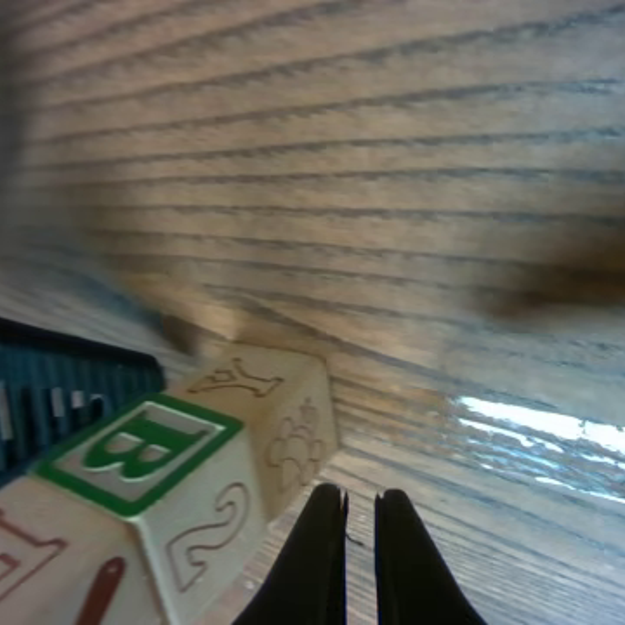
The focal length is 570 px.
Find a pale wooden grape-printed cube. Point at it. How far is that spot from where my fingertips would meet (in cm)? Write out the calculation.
Where the fingertips would meet: pixel (375, 517), depth ≈ 9.5 cm
Pale wooden grape-printed cube: pixel (160, 466), depth ≈ 10.1 cm
Forward = object depth − fingertip depth = 10.1 − 9.5 = 0.6 cm
Right of the fingertips ≈ -3.9 cm
Down from the fingertips ≈ -0.7 cm
Total distance = √(forward² + right² + down²) = √(0.6² + (-3.9)² + (-0.7)²) = 4.0 cm
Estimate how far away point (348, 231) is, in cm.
12.0
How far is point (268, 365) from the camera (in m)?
0.136
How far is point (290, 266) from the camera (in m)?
0.131
